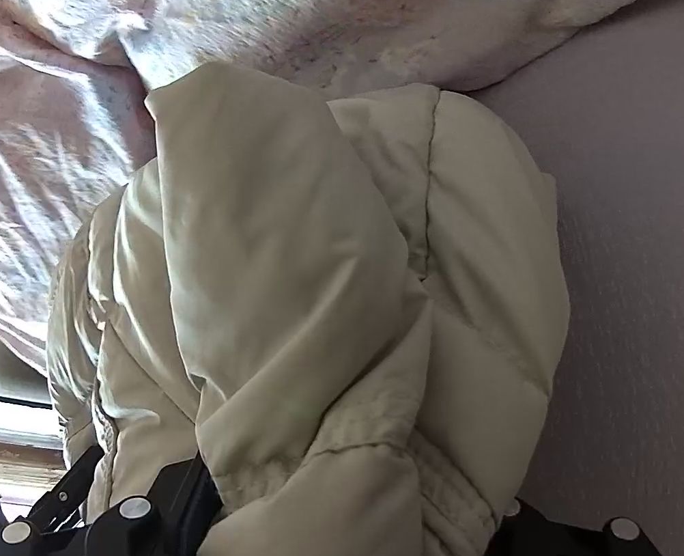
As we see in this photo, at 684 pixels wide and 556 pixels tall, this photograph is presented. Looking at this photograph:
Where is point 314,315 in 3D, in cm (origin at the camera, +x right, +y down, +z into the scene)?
(-0.5, 0.7, 7.8)

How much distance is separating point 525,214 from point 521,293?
21mm

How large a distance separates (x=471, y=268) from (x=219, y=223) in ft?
0.179

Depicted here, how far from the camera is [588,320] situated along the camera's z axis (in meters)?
0.119

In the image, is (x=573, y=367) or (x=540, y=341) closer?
(x=540, y=341)

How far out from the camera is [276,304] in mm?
80

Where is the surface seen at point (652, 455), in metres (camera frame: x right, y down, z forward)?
(0.087, 0.045, 0.085)

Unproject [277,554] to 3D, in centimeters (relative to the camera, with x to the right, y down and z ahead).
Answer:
(-1.1, 4.7, 6.0)

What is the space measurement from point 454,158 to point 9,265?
36.4 cm

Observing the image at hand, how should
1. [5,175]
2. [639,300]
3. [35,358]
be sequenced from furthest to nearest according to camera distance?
[35,358] > [5,175] > [639,300]

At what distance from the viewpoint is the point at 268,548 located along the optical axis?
0.062 meters

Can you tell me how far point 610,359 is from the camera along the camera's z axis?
108 millimetres

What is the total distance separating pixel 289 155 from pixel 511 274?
5.5cm

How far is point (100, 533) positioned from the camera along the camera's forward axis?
6.0cm

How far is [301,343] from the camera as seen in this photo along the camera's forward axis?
0.076 m

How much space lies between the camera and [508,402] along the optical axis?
3.21 inches

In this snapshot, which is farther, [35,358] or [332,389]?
[35,358]

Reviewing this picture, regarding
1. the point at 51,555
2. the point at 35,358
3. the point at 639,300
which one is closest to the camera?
the point at 51,555

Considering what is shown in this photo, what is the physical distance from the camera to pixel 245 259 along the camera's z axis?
3.25 inches

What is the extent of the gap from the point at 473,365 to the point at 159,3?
177 mm

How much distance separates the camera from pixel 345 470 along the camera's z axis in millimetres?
67
